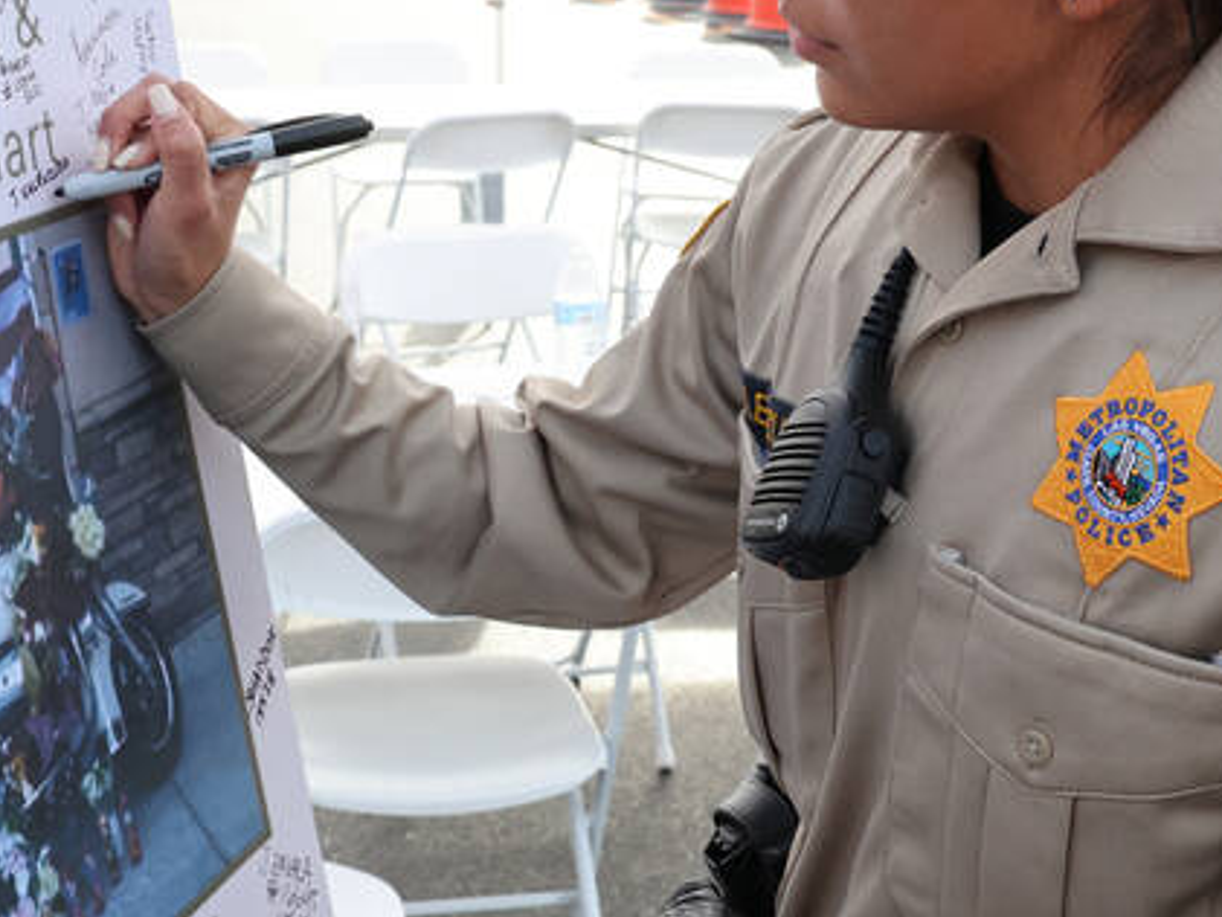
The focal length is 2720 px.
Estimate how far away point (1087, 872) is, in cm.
75.9
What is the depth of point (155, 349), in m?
0.938
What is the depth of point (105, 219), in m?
0.931
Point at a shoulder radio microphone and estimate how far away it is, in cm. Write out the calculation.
Pixel: (837, 457)
Edges: (790, 573), (912, 256)
Span in pixels = √((912 − 790)² + (573 − 256)²) = 340 px
Actual span ≈ 10.1 cm
Depth = focal length × actual span / span in pixels = 2720 × 10.1 / 340 = 80.8 cm
